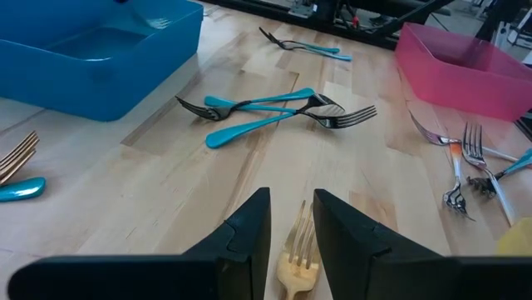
Operator: Side of the gold fork seen at (300, 258) with respect to the end effector: left or right?
Options: right | left
Robot: right
Operator: Side of the blue bin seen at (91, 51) with respect to the end effector: left or right?
Options: right | left
Robot: left
Operator: Side of the teal fork handle seen at (224, 136) with respect to the end effector: left or right?
Options: right | left
Robot: left
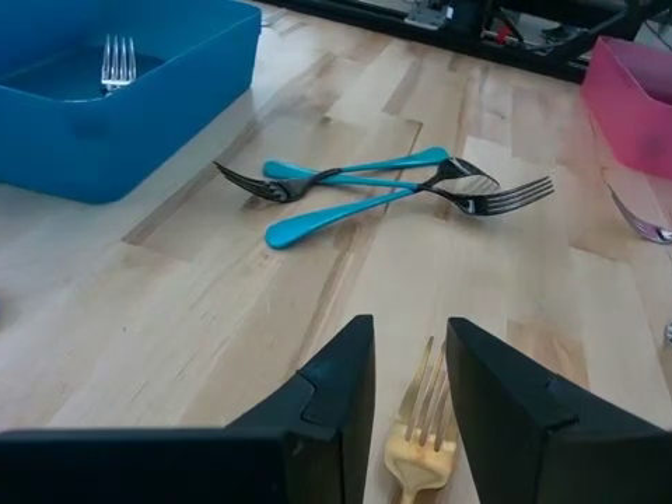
Operator: Side of the teal fork handle seen at (293, 228) with respect to the end effector: left or right?
Options: right | left
Robot: left
Operator: Side of the blue bin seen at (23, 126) with respect to the end effector: left or right?
Options: left | right
Robot: left
Operator: Side of the gold fork seen at (420, 443) with respect to the end effector: left or right?
Options: left | right
Robot: right
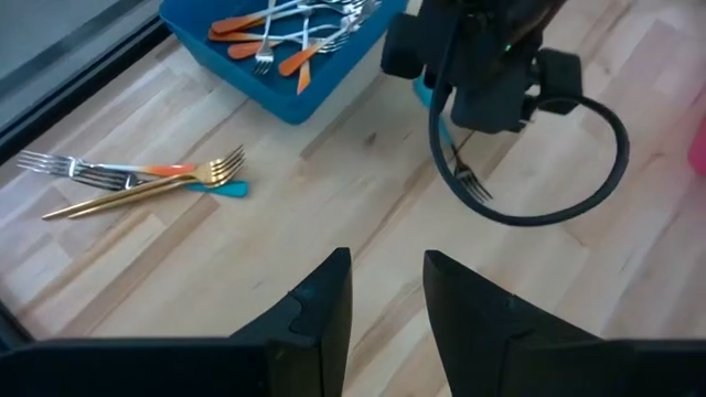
Operator: Side of the thin gold fork handle seen at (162, 181) with respect to the end effector: left or right?
Options: left | right
Robot: left
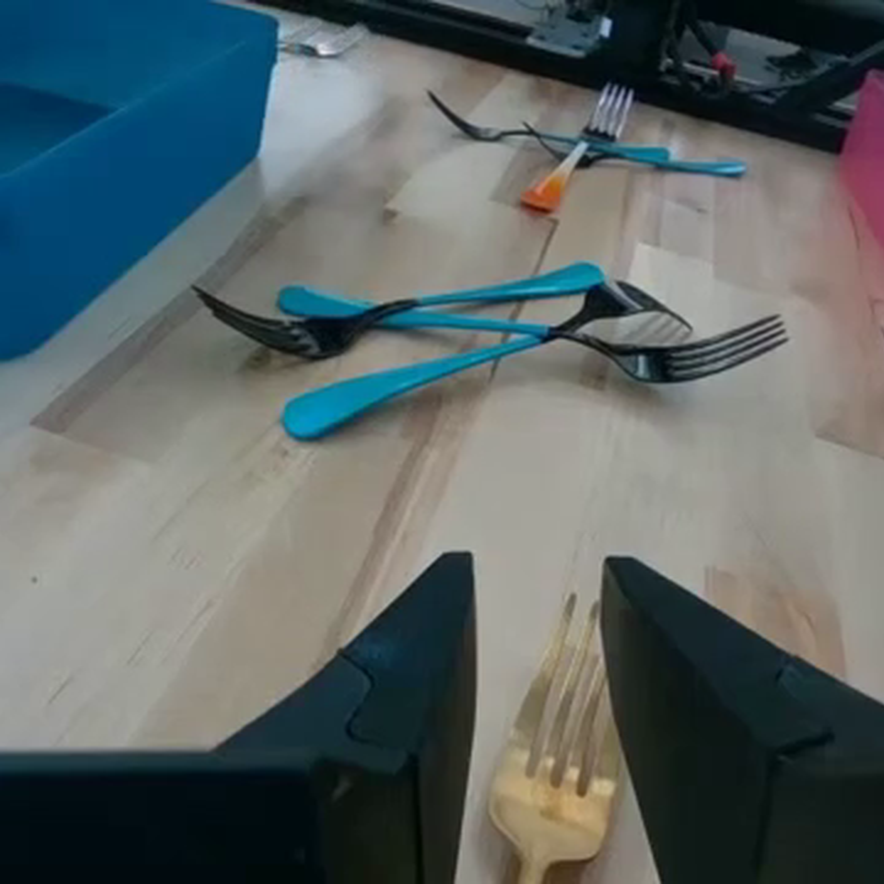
Operator: Side of the gold fork seen at (556, 774) with respect to the end effector: left or right?
Options: right | left
Robot: right
